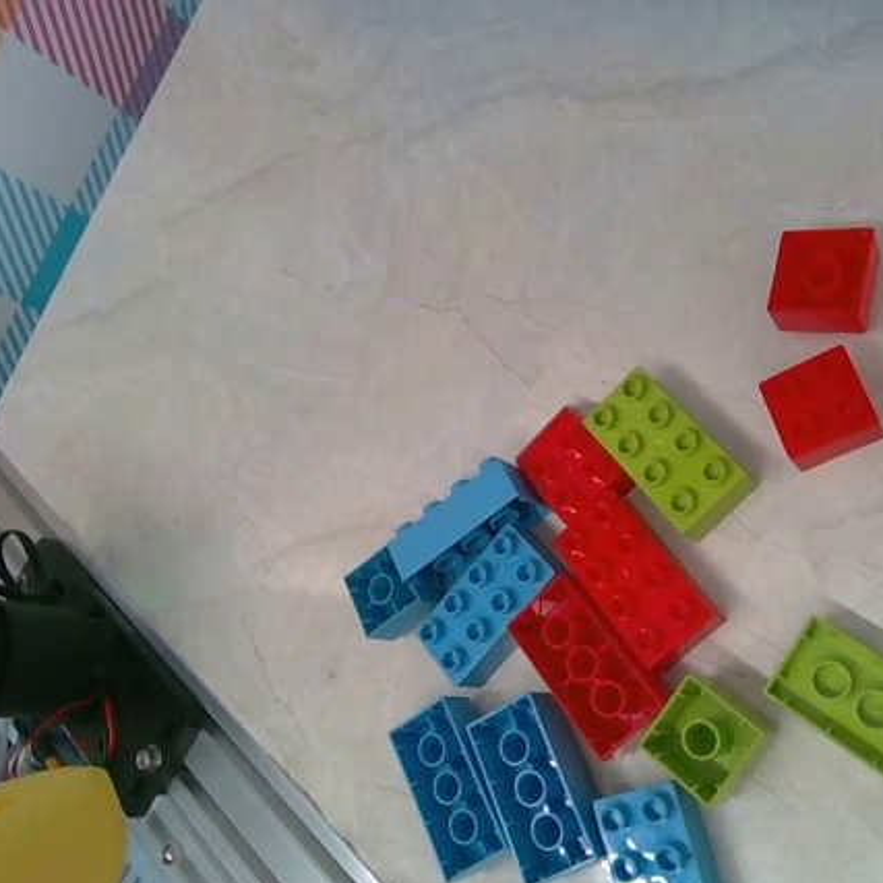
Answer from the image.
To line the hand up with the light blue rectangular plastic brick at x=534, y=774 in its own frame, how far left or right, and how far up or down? The sideways and vertical offset from the gripper's axis to the light blue rectangular plastic brick at x=534, y=774 is 0.7 cm right and 15.1 cm down.
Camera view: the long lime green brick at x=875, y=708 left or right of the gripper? The answer is right.
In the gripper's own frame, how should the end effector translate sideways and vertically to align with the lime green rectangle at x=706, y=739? To center the lime green rectangle at x=706, y=739 on the tool axis, the gripper moves 6.6 cm right and 12.5 cm down.
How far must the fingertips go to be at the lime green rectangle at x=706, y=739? Around 20.4 cm to the lime green rectangle at x=706, y=739.
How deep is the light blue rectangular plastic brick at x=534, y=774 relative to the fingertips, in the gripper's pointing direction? Approx. 15.6 cm.
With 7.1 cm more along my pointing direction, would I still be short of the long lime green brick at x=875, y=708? Yep
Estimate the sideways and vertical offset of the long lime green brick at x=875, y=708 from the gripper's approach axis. The in-plane displacement from the gripper axis to the long lime green brick at x=875, y=708 amounts to 11.5 cm right and 10.2 cm down.
